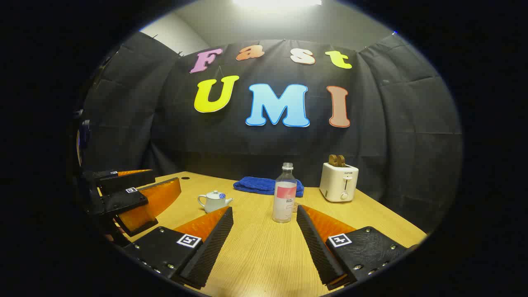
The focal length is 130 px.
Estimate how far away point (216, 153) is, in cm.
73.9
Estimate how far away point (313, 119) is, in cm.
67.7
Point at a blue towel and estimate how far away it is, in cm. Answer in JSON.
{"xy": [253, 185], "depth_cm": 58.0}
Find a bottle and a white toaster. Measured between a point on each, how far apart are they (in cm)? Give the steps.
Bottle: pixel (285, 182), depth ~ 31.2 cm
White toaster: pixel (338, 176), depth ~ 43.0 cm
Difference in the image plane ~ 22.6 cm
Depth difference = 43.0 - 31.2 = 11.8 cm
Total distance = sqrt(difference in the image plane**2 + depth difference**2) = sqrt(22.6**2 + 11.8**2) = 25.5 cm
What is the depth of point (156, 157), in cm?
64.1
